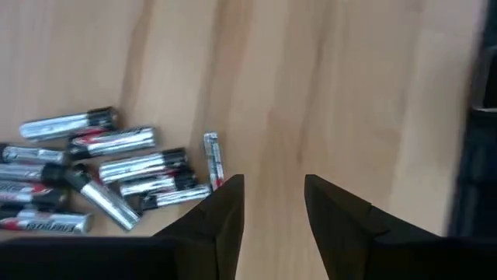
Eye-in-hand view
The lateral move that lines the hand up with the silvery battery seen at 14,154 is 15 centimetres left.
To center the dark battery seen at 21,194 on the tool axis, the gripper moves 14 centimetres left and 2 centimetres down.
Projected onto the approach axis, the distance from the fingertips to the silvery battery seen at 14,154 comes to 4 centimetres.
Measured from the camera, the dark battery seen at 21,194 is 14 centimetres away.
